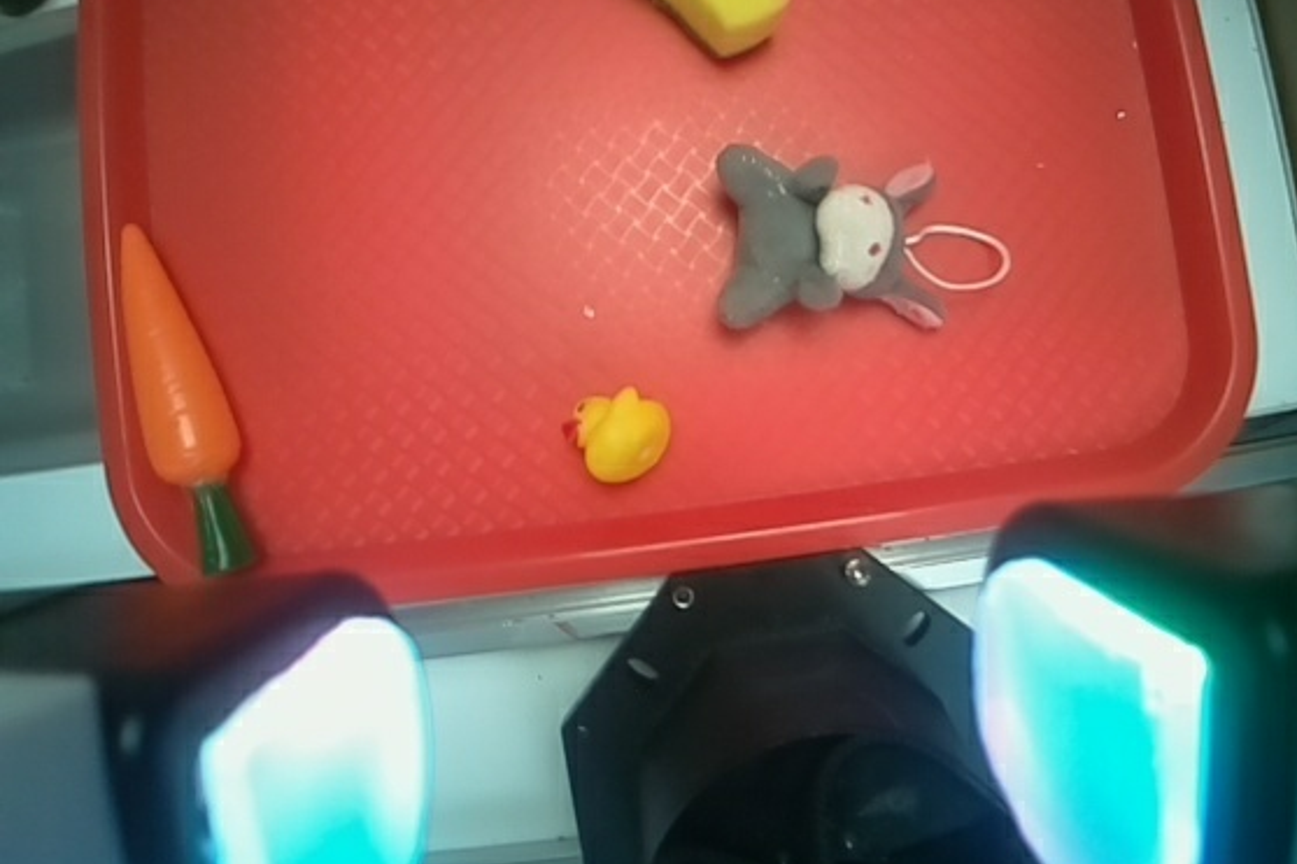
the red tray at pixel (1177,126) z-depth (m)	0.28
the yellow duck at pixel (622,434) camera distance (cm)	25
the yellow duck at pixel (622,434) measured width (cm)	3
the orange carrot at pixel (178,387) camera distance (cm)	25
